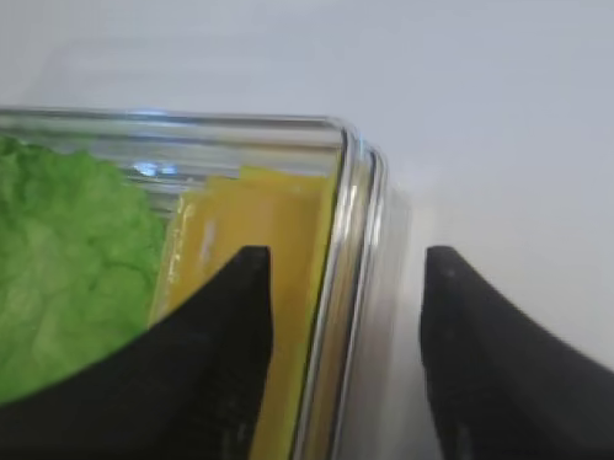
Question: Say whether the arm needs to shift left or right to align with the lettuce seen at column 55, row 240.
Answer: Left

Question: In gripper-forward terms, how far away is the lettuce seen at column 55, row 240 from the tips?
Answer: About 11.9 cm

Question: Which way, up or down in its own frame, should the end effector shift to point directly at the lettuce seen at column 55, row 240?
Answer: Down

